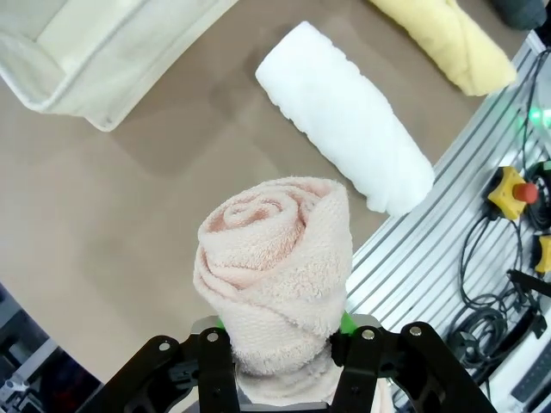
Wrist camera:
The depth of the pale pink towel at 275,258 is 106 mm.
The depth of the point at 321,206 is 112 mm.
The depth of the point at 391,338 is 102 mm.
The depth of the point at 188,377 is 96 mm.
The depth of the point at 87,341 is 359 mm.
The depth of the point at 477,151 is 508 mm.
